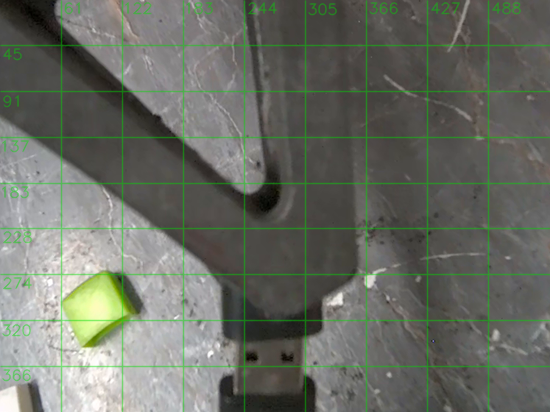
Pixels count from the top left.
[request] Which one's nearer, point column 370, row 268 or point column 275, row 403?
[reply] Checking point column 370, row 268 against point column 275, row 403, the one with less depth is point column 275, row 403.
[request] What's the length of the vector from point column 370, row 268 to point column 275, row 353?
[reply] Straight-line distance, point column 370, row 268 to point column 275, row 353: 8.0 centimetres.
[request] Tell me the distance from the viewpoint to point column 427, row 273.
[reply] Point column 427, row 273 lies at roughly 16.0 centimetres from the camera.
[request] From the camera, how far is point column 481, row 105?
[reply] Looking through the camera, point column 481, row 105 is about 17.0 centimetres away.
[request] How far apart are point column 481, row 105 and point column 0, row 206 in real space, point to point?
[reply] The 3D distance between point column 481, row 105 and point column 0, row 206 comes to 17.4 centimetres.
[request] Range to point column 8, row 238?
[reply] Along the camera's viewing axis, point column 8, row 238 is 17.8 centimetres out.
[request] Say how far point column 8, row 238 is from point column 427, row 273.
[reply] The straight-line distance between point column 8, row 238 and point column 427, row 273 is 14.6 centimetres.
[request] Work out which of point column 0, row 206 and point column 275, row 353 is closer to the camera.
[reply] Of point column 0, row 206 and point column 275, row 353, the one in front from the camera's view is point column 275, row 353.
